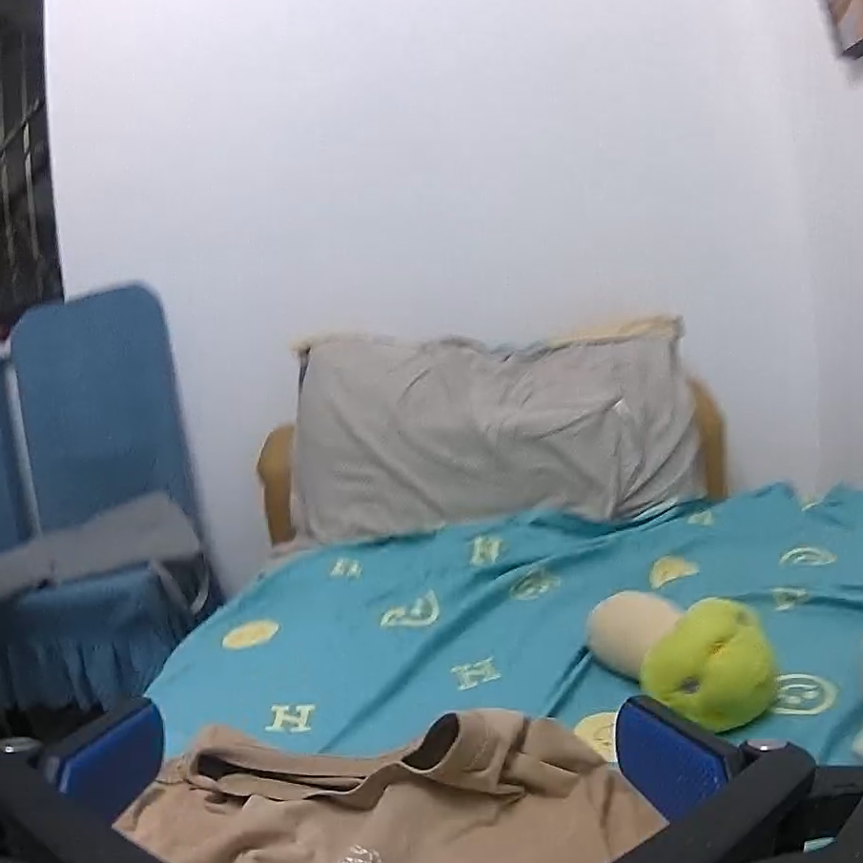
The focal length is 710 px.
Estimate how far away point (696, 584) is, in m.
0.833
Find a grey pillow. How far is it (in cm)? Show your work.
Pixel: (408, 436)
Edge pixels: (297, 442), (692, 411)
Size in pixels = sqrt((692 - 297)**2 + (442 - 411)**2) = 396 px
Physical size ~ 68.3 cm
Distance = focal length * physical size / size in pixels = 710 * 68.3 / 396 = 122.5 cm
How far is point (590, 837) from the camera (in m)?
0.411
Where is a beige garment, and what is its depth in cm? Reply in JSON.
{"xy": [499, 802], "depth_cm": 46.0}
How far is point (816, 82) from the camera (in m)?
0.918
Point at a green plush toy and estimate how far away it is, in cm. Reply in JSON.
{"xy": [705, 660], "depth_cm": 54.9}
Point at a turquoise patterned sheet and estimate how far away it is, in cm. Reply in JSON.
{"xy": [350, 647], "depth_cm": 78.6}
